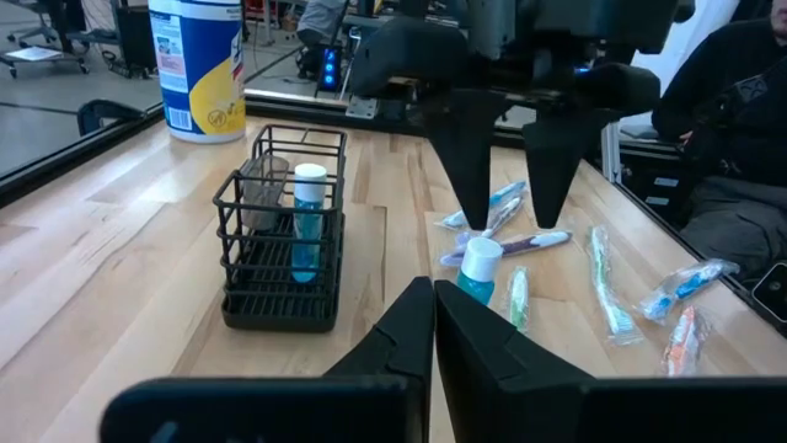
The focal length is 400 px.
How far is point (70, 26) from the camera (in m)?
3.372
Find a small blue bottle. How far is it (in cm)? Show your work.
Location: (485, 251)
Edge pixels: (461, 264), (494, 274)
Size in pixels = √((494 − 461)² + (274 − 264)²) = 34 px
Physical size ≈ 2.2 cm
Depth = focal length × physical size ÷ size in pixels = 400 × 2.2 ÷ 34 = 25.9 cm
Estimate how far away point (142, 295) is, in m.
0.321
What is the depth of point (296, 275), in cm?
33.9
